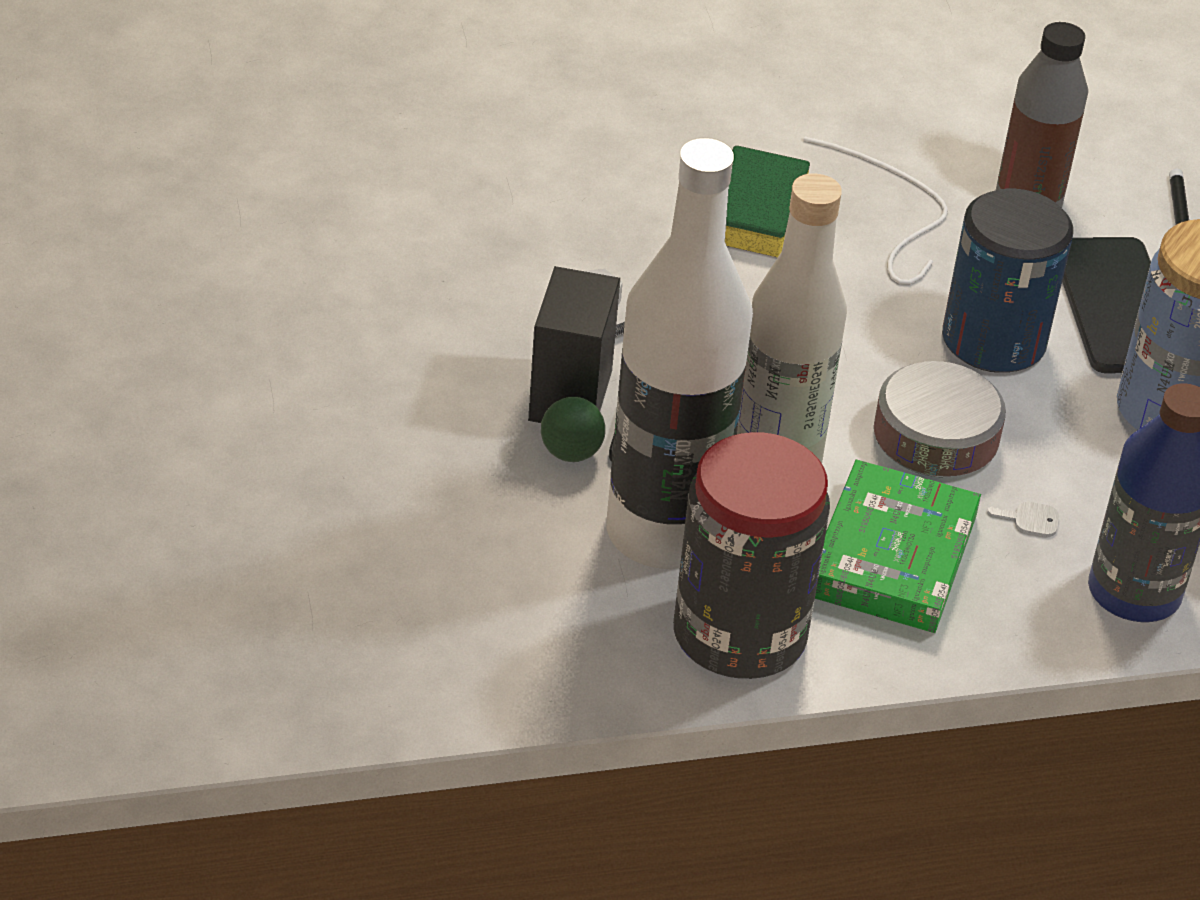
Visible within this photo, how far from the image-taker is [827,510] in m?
1.638

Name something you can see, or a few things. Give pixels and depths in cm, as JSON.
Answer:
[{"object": "key", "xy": [1031, 518], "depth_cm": 181.2}, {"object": "sponge", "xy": [760, 199], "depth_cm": 200.4}]

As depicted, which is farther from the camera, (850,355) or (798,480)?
(850,355)

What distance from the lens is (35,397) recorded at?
1.840 meters

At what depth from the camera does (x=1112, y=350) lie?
193.3 centimetres

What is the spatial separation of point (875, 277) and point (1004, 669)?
1.241 feet

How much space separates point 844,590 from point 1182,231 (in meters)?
0.335

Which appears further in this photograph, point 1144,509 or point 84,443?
point 84,443

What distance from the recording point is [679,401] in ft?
5.456

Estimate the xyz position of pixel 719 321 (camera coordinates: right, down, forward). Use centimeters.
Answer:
(7.0, -7.6, 163.3)

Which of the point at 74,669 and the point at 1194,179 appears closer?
the point at 74,669

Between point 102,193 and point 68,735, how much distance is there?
1.684 ft

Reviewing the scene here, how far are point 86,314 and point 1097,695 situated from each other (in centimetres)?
72.9

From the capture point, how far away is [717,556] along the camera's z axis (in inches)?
64.10

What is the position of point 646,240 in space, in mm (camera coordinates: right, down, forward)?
(34, -151, 2001)

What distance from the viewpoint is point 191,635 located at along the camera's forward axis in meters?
1.695

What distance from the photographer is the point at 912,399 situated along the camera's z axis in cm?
184.2

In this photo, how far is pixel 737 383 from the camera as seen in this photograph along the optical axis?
167.6 centimetres
